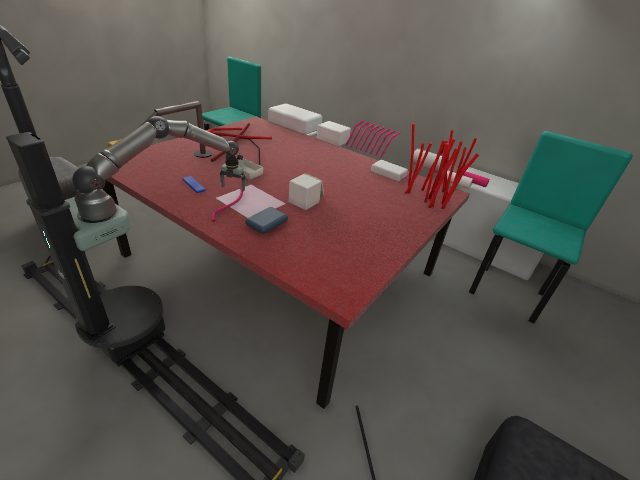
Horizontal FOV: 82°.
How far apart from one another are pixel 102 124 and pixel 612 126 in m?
4.406

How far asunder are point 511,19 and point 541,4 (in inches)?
7.19

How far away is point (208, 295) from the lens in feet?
8.058

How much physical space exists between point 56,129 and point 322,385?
136.84 inches

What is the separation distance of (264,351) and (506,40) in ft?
8.743

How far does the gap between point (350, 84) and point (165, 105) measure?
7.287ft

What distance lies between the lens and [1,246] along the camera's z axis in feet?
8.722

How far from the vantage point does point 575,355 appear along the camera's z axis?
2.330 metres

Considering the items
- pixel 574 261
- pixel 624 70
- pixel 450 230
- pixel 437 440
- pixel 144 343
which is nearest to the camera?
pixel 437 440

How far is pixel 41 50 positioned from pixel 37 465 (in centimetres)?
323.3

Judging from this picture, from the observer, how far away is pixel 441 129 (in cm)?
312.8

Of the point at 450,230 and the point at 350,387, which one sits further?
the point at 450,230

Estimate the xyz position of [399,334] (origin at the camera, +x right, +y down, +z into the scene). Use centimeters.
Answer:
(50.4, 59.9, 233.6)

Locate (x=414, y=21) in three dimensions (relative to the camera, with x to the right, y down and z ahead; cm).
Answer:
(74.3, -171.9, 289.7)

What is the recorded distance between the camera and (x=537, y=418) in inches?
76.93

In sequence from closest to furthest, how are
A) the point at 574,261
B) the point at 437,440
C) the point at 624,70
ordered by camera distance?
1. the point at 437,440
2. the point at 574,261
3. the point at 624,70

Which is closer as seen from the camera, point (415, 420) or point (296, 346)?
point (415, 420)

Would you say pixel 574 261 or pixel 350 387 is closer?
pixel 350 387

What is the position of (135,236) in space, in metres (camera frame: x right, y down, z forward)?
(-1.452, -0.028, 2.898)

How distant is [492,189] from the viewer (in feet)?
9.195

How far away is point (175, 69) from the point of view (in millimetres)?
4171

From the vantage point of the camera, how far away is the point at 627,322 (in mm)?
2621

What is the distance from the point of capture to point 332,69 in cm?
350.0
